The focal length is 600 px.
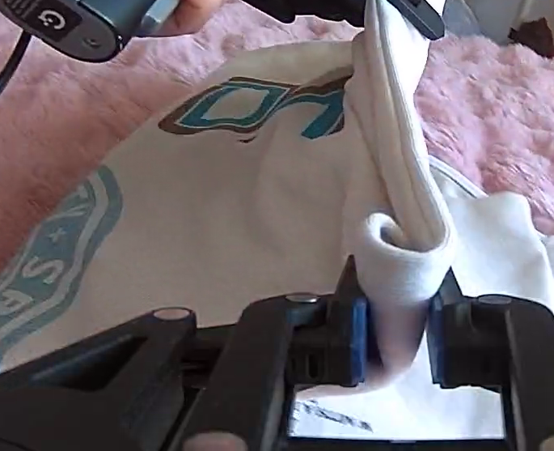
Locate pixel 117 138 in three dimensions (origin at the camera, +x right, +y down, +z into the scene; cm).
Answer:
(-11.0, -5.6, 40.2)

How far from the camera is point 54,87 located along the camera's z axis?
439mm

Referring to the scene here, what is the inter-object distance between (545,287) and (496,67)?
53.7 centimetres

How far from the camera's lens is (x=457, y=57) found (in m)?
0.774

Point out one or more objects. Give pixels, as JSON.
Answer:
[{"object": "printed cream garment", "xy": [83, 210]}]

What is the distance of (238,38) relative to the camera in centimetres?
59.8

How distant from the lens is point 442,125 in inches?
20.33

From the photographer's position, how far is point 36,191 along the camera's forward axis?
0.334 m

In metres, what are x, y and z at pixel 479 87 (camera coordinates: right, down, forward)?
(0.237, -0.161, 0.670)

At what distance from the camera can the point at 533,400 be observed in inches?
2.56

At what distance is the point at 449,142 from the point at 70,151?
297 millimetres

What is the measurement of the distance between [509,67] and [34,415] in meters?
0.839

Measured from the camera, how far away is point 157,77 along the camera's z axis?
0.484 metres

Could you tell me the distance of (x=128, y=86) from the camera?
0.462m
